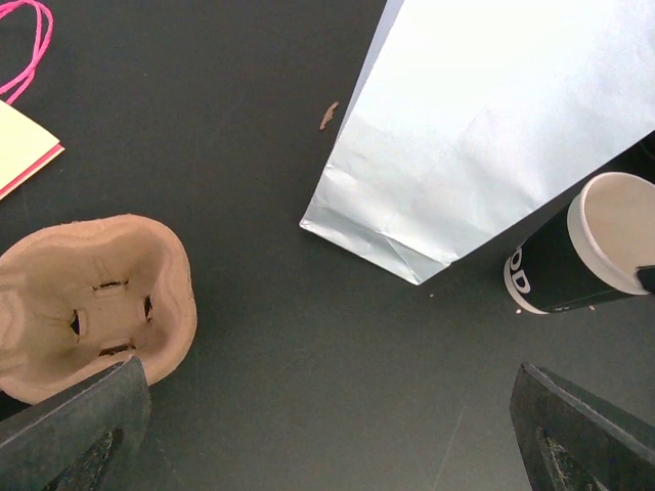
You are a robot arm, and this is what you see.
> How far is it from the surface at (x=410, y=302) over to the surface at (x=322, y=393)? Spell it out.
One hundred one millimetres.
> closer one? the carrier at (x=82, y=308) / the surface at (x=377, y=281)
The carrier at (x=82, y=308).
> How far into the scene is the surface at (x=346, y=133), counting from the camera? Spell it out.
Two hundred twenty-three millimetres.
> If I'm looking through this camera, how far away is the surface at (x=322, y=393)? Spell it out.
Two hundred eighty-five millimetres.
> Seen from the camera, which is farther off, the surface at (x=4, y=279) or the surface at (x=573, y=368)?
The surface at (x=573, y=368).
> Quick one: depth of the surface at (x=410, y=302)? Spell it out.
Three hundred twenty-six millimetres.
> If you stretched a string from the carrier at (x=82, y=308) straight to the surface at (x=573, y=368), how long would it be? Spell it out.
Three hundred seventy-six millimetres.
